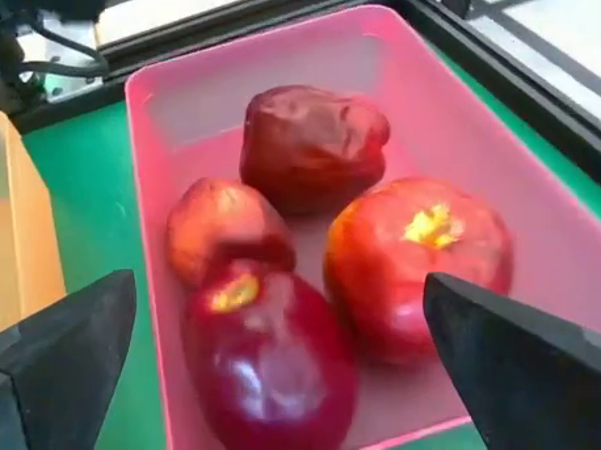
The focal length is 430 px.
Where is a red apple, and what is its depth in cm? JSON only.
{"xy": [265, 339], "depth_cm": 14.8}
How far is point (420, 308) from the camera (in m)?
0.154
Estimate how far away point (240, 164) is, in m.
0.259
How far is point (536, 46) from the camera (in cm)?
171.1
